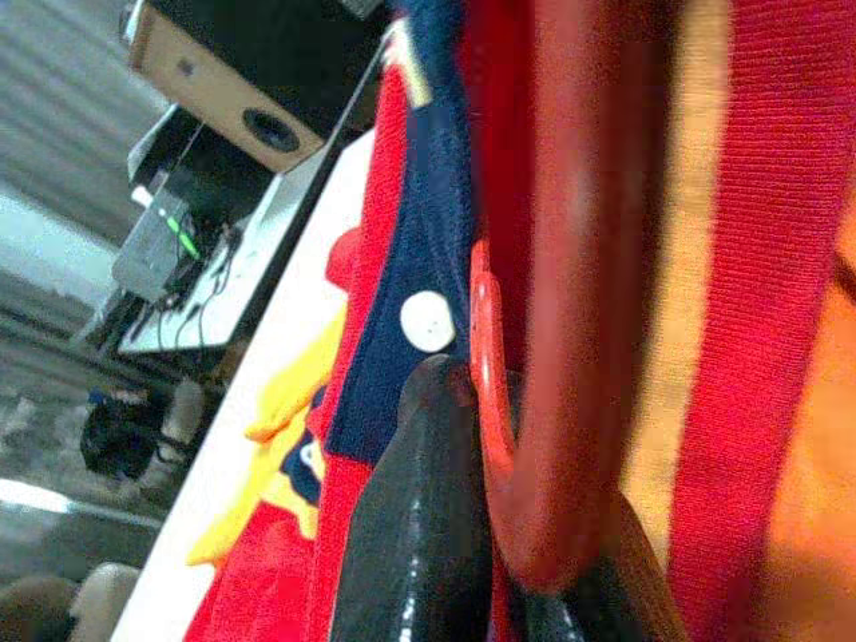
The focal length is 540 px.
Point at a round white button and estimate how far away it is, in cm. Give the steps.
Location: (430, 321)
Opposite edges: (401, 330), (451, 313)
Span in the image = sqrt((451 - 401)**2 + (330 - 313)**2) = 53 px
True span ~ 1.1 cm
Depth = focal length * true span / span in the image = 540 * 1.1 / 53 = 11.2 cm
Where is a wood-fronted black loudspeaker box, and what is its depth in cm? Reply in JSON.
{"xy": [226, 80], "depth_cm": 92.5}
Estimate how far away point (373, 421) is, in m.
0.120
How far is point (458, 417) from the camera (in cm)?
6.9
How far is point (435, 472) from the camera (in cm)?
6.4
